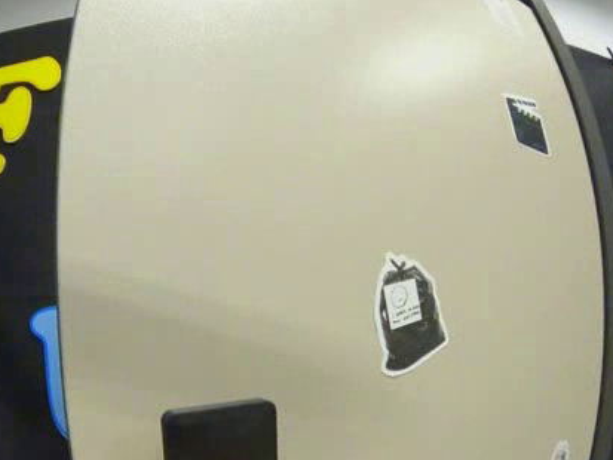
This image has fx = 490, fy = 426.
### Pixel <27, 232> is it farther from camera than pixel <561, 58>? Yes or no?
yes

### Identify the one closer to the camera: pixel <6, 42> or pixel <20, 439>.
pixel <20, 439>

### Let me know the depth of pixel <23, 276>. In meters, please. Just the number.
0.731

### What depth would a depth sensor at the camera report for pixel <14, 239> in meters? Just the number.
0.741

### Tell me the distance from the viewpoint to pixel <20, 146>. In meters, please. Just the number.
0.774

